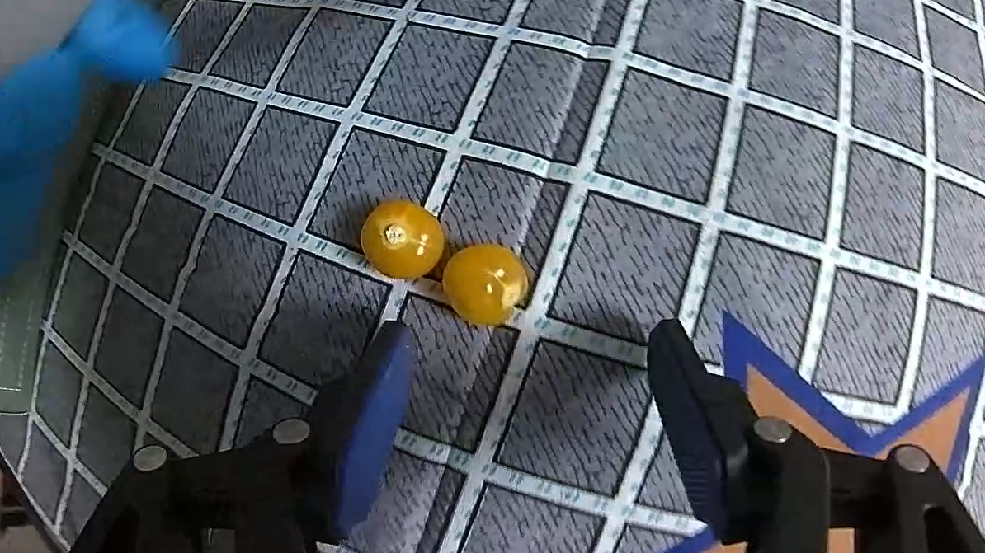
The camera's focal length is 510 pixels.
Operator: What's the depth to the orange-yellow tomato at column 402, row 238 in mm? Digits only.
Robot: 125
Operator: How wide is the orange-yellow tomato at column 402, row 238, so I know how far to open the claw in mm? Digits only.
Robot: 21
